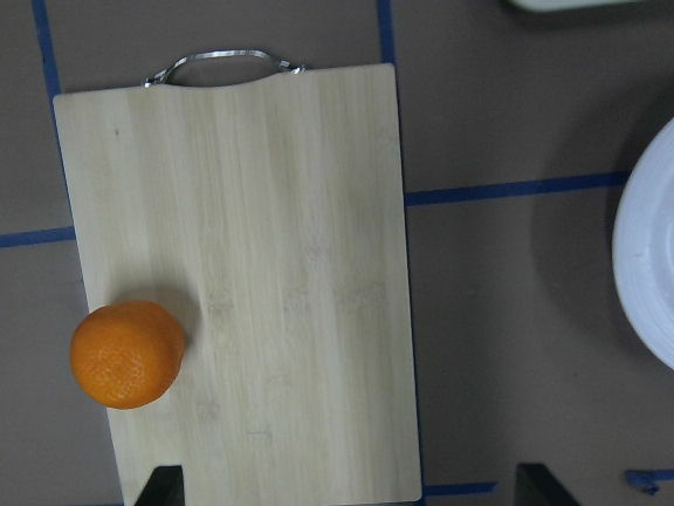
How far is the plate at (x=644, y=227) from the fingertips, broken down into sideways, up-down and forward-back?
Right by 217 millimeters, up by 71 millimeters, forward by 217 millimeters.

